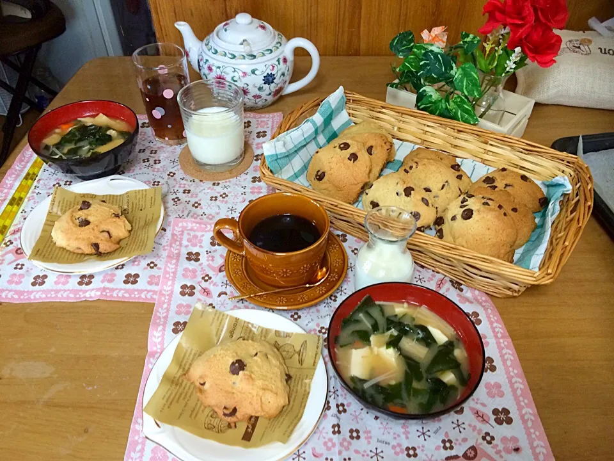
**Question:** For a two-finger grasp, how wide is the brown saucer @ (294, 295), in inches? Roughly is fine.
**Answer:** My estimate is 5 in.

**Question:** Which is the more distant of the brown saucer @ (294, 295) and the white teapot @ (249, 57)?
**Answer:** The white teapot lies farther out.

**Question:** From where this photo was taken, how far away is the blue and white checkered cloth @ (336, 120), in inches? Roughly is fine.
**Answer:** The depth is 33 in.

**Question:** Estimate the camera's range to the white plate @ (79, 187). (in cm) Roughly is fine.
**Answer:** That's 76 cm.

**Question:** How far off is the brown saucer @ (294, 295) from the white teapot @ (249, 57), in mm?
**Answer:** Roughly 382 mm.

